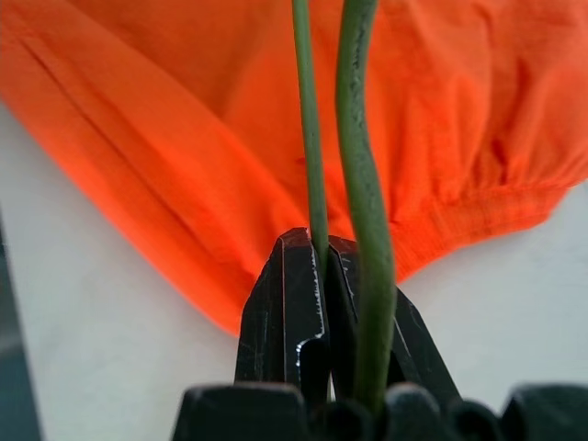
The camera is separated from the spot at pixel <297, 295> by 2.5 inches.
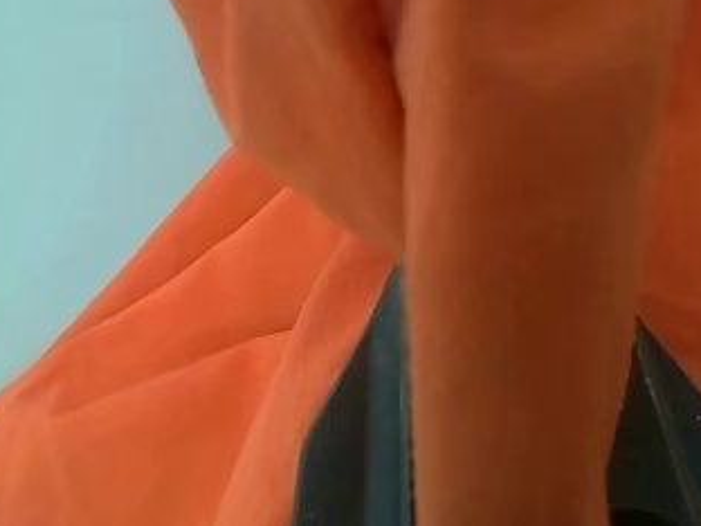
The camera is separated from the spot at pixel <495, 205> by 2.4 inches.
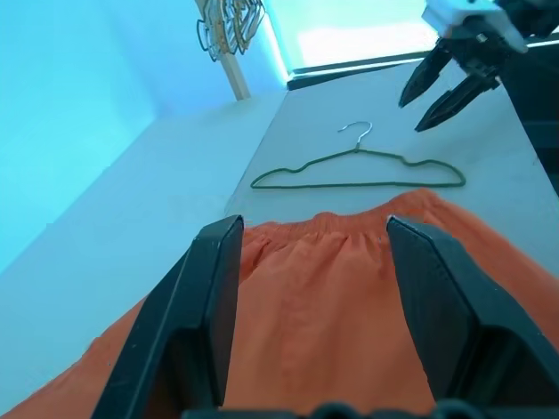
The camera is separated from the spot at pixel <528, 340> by 2.3 inches.
